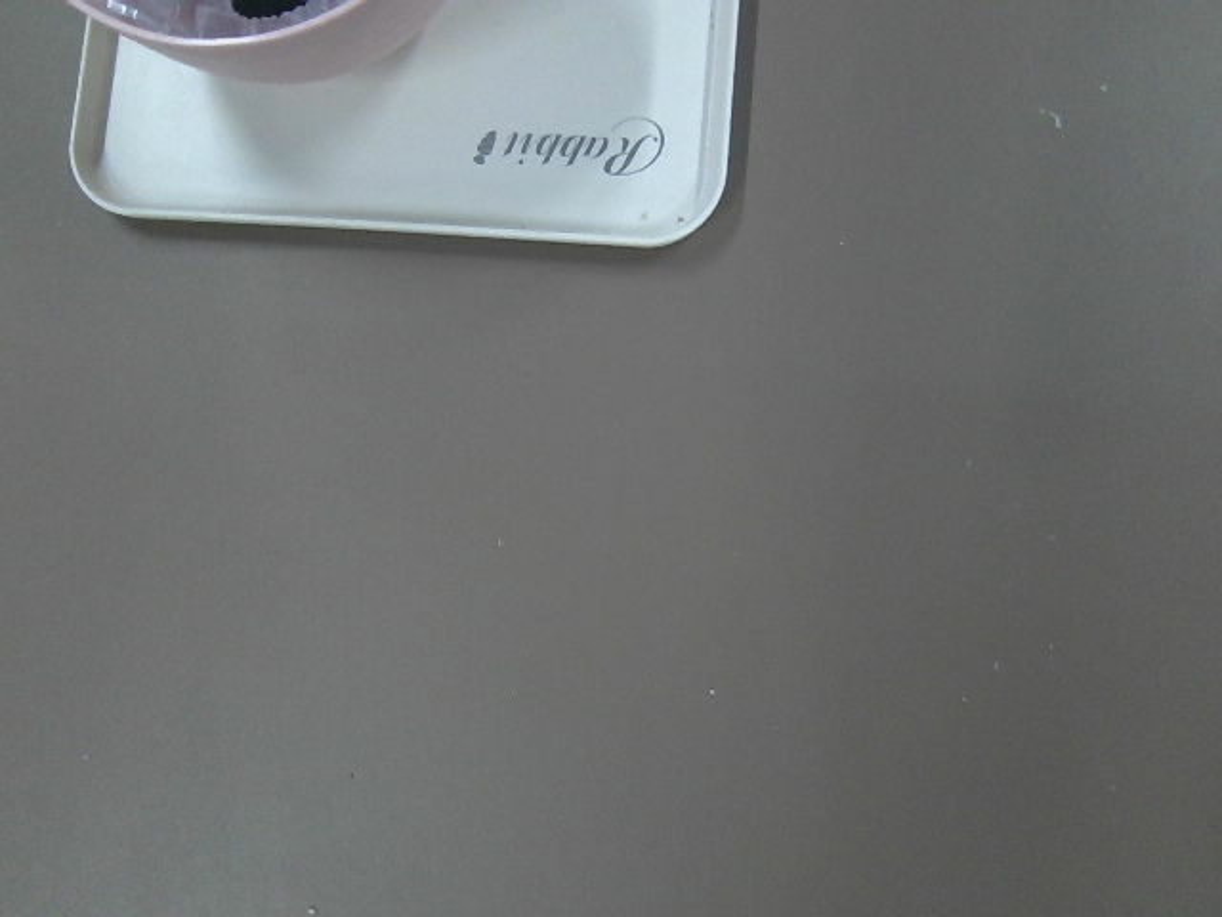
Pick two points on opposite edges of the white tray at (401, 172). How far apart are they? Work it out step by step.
Real size ~ 30.9 cm
Edge pixels: (75, 123), (730, 123)
Apparent size = 730 - 75 = 655 px
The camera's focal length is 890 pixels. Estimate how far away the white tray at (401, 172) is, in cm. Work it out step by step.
Depth = focal length * real size / apparent size = 890 * 30.9 / 655 = 42.0 cm
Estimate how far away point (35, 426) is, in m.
0.416
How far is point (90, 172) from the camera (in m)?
0.419
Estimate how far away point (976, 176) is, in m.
0.398
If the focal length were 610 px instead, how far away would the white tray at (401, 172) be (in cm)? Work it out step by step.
Depth = focal length * real size / apparent size = 610 * 30.9 / 655 = 28.8 cm
